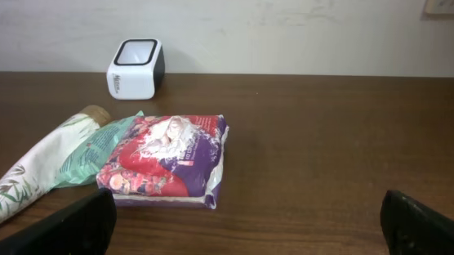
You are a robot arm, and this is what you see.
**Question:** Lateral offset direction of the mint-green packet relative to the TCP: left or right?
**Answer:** left

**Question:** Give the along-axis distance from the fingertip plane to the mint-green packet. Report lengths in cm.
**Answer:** 17.1cm

